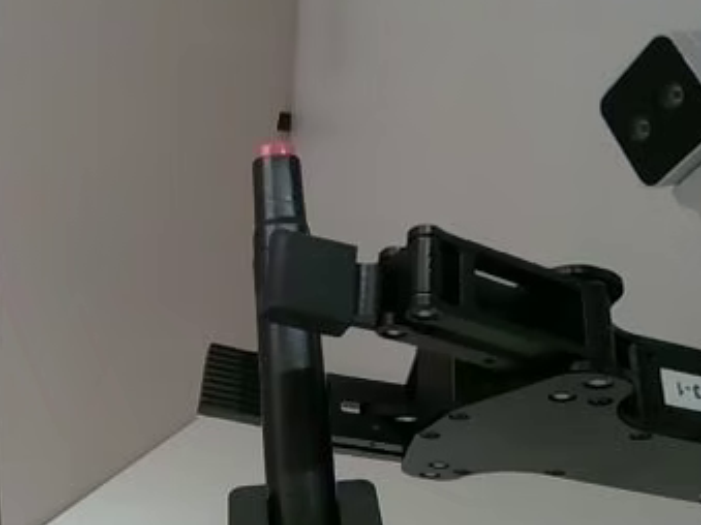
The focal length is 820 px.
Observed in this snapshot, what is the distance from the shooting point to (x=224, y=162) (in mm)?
679

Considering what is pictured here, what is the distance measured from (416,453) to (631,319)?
540 millimetres

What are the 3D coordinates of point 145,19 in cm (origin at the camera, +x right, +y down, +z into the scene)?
(-14.1, -16.7, 54.6)

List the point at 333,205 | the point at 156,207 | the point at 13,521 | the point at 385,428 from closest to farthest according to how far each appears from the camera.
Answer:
1. the point at 385,428
2. the point at 13,521
3. the point at 156,207
4. the point at 333,205

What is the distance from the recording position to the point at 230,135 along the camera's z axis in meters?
0.683

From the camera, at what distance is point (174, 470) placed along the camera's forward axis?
621mm

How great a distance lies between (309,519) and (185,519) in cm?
43.5

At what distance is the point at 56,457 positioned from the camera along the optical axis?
1.737 feet

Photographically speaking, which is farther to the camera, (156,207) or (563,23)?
(563,23)

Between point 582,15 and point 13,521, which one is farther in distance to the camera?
point 582,15

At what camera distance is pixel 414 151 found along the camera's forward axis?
74.5 cm

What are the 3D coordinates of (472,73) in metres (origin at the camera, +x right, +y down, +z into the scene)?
(0.104, -0.164, 0.715)

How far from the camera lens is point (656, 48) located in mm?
292

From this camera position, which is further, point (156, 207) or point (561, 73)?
point (561, 73)

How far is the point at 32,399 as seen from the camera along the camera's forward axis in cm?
49.8

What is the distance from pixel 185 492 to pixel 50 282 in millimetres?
194

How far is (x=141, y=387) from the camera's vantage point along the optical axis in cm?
61.7

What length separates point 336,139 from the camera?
0.764 metres

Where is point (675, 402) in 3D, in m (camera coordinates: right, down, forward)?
(0.077, 0.033, 0.204)

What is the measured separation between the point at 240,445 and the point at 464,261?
54.7cm

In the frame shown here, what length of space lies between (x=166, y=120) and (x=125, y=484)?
0.270 meters

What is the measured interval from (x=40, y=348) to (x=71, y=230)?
78mm

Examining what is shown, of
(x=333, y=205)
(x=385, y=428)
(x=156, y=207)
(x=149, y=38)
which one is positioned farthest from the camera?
(x=333, y=205)
